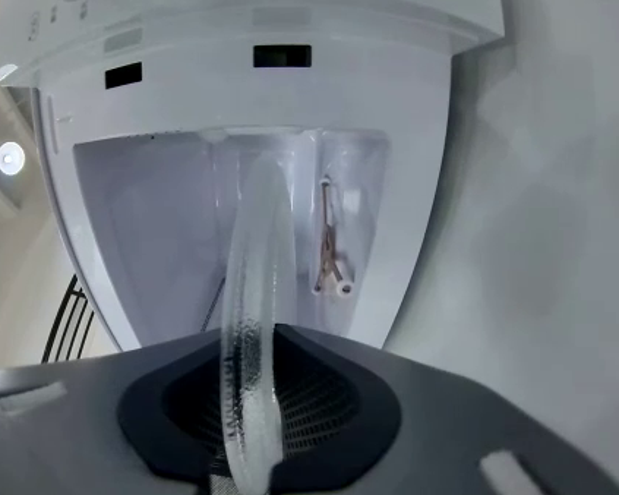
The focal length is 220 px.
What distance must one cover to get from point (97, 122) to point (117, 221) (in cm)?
7.3

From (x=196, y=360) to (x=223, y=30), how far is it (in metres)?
0.14

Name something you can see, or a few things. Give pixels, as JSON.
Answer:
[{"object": "clear round glass turntable plate", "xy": [253, 267]}]

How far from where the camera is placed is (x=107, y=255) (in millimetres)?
113

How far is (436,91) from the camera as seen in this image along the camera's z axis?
3.29 inches

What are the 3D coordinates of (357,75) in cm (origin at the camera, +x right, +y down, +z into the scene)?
(2.3, -7.2, 7.9)

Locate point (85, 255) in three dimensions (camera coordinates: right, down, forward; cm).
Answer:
(-15.1, 0.9, 10.6)

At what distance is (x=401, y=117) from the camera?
8.9 centimetres

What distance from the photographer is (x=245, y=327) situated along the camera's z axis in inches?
3.93

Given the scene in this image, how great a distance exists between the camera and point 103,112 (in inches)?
2.71

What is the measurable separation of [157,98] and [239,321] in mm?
112

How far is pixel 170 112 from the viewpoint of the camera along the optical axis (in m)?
0.08

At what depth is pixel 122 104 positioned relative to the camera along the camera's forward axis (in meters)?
0.07

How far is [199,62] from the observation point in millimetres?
68

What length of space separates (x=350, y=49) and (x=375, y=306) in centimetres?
14.3

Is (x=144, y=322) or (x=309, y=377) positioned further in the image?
(x=144, y=322)

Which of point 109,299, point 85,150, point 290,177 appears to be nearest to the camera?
point 85,150

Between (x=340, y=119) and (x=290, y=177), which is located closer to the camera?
(x=340, y=119)
